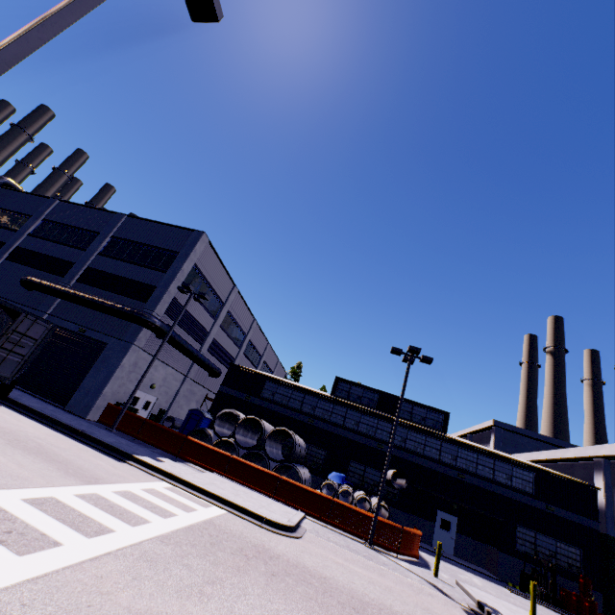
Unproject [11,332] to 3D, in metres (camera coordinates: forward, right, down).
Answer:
(10.60, -10.22, 0.84)

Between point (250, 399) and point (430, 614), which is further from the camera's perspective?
point (250, 399)

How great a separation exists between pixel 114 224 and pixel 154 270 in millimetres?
6796

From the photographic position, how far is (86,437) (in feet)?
45.0

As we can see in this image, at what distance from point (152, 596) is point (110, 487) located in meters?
5.38

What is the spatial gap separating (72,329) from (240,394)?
45.3 feet

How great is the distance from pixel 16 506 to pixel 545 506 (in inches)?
1159

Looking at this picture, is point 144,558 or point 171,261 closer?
point 144,558

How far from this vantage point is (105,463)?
11359 millimetres

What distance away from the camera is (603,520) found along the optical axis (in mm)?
21625

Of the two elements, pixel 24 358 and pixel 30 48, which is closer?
pixel 30 48

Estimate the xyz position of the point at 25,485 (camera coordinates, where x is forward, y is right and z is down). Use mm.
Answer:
(7008, -6427, 4062)

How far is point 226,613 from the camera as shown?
523 cm

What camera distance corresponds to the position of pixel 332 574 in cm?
923

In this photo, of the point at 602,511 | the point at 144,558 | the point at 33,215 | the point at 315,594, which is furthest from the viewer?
the point at 33,215

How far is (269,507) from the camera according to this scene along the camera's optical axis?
13.6 metres

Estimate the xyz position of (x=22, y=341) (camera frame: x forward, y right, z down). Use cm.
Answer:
(1092, -1012, 121)

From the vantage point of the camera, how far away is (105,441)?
13602mm

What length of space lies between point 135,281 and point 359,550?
2217cm

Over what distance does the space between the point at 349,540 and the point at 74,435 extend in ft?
43.3

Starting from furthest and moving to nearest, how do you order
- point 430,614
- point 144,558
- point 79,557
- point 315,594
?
point 430,614, point 315,594, point 144,558, point 79,557

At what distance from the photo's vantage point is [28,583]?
4.15 m

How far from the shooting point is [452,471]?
923 inches
